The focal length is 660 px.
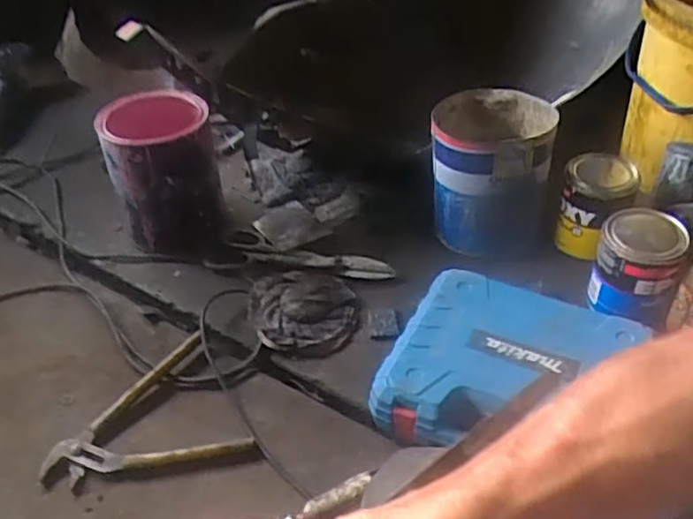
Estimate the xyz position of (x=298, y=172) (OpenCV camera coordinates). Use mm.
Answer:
(-78, -142, 1066)

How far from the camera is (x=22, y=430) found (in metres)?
0.798

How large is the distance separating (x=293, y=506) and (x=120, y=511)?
7.48 inches

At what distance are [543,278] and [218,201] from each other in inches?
19.53

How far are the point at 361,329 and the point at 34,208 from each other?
2.077 feet

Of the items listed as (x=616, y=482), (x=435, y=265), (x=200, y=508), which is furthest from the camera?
(x=435, y=265)

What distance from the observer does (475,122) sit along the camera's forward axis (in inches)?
37.56

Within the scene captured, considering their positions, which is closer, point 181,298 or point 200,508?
point 200,508

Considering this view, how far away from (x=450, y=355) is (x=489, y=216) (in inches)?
10.33

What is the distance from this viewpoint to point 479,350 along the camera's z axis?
74.9 centimetres

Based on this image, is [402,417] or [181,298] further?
[181,298]

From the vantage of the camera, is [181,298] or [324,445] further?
[181,298]

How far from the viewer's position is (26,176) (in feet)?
3.862

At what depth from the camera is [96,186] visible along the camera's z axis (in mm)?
1112

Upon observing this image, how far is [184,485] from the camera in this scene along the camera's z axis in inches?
28.75

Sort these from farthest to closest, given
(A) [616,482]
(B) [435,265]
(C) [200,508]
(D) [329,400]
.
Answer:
1. (B) [435,265]
2. (D) [329,400]
3. (C) [200,508]
4. (A) [616,482]

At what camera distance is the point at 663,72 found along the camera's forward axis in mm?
915

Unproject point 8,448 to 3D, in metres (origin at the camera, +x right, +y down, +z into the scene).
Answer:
(-0.403, 0.226, 0.782)

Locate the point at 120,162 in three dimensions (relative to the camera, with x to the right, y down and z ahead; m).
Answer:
(-0.316, -0.136, 0.918)

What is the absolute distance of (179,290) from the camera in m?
0.943

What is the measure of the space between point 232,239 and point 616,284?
21.86 inches

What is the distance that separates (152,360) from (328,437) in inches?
10.30

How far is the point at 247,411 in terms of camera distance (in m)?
0.787
